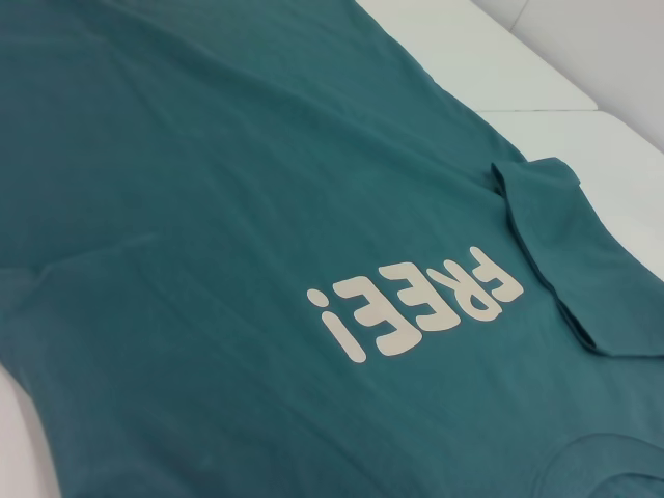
What distance separates the spot at pixel (313,450) from the camera? Use centimeters.
=> 26.6
what depth is the shirt at (209,208) at
Use centimeters.
=> 35.6
Judging by depth only, is the spot at pixel (524,23) nearer to the viewer than the spot at pixel (132,134)? Reply YES or NO.
=> NO
Could you estimate how far the spot at pixel (520,134) is from the camera? Use centimeters.
=> 64.5
Find the distance between the spot at pixel (449,335) and the camera. Use centimeters.
=> 36.0
Of the two, the spot at pixel (446,56) and the spot at pixel (119,274), which one is farther back?
=> spot at pixel (446,56)
How long would a straight line from the shirt at (209,208) to the spot at pixel (132,134) be? Use centimeters.
=> 7.0
